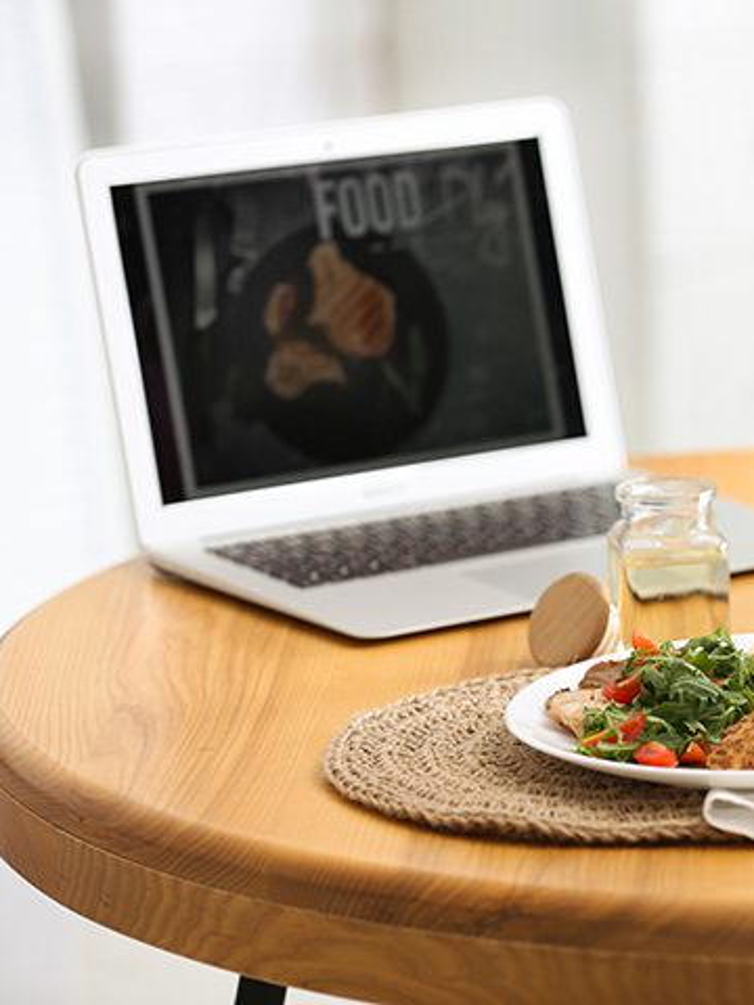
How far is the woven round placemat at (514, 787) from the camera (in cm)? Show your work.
Opposite edges: (324, 766), (702, 795)
Physical size ≈ 17.2 cm
Size in pixels = √((702 - 324)² + (795 - 766)²) = 379 px
Focal length ≈ 3570 px
Depth = focal length · physical size / size in pixels = 3570 · 17.2 / 379 = 162.0 cm
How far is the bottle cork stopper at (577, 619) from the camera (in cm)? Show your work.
Opposite edges: (571, 572), (571, 665)
Physical size ≈ 4.6 cm
Size in pixels = 665 - 572 = 93 px
Depth = focal length · physical size / size in pixels = 3570 · 4.6 / 93 = 176.6 cm
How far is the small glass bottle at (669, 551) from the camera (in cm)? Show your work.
Opposite edges: (669, 478), (669, 641)
Physical size ≈ 8.2 cm
Size in pixels = 641 - 478 = 163 px
Depth = focal length · physical size / size in pixels = 3570 · 8.2 / 163 = 179.6 cm
